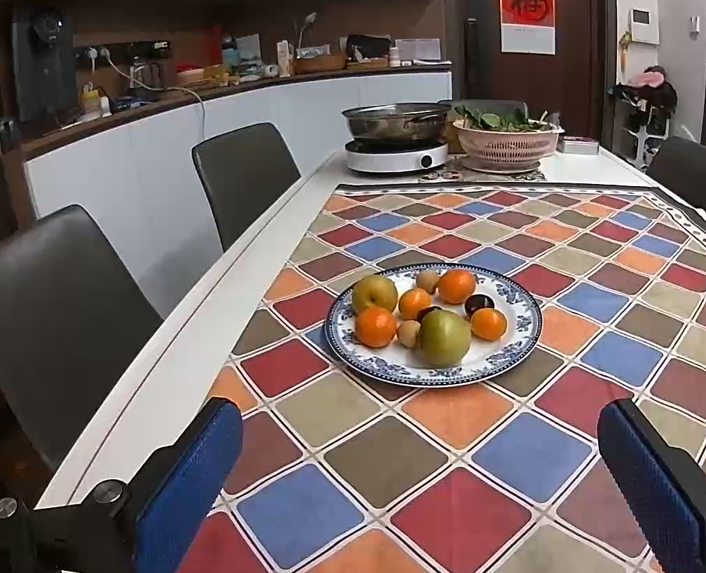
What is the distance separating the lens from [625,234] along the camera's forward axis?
58.4cm

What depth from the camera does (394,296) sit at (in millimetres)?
440

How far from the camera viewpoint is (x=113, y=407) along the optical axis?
1.217 ft

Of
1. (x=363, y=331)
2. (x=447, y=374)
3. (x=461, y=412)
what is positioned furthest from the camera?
(x=363, y=331)

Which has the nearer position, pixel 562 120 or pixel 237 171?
pixel 237 171

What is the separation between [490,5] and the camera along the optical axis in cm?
202.0

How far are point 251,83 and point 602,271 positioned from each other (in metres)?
1.725

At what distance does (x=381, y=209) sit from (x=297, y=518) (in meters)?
0.594

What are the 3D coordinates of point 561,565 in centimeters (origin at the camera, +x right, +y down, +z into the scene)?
(11.7, 17.0, 19.6)

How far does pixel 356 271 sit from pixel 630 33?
2385 mm

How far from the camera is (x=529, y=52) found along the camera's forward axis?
6.916ft

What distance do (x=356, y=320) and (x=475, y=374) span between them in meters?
0.123

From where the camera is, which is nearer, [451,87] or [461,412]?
[461,412]

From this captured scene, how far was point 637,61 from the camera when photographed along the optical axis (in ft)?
5.944

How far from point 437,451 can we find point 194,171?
132.5 cm

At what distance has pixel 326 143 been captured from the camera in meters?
2.124

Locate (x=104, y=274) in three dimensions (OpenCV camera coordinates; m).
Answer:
(-0.522, -0.022, 0.792)

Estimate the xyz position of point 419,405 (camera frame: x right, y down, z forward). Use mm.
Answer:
(53, 98, 341)

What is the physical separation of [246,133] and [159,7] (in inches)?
46.52

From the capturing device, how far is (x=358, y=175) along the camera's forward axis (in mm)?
1000

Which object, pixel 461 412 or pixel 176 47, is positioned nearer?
pixel 461 412

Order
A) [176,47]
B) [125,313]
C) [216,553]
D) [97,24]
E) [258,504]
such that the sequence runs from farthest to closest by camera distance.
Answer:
[176,47], [97,24], [125,313], [258,504], [216,553]

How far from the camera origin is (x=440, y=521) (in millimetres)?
244
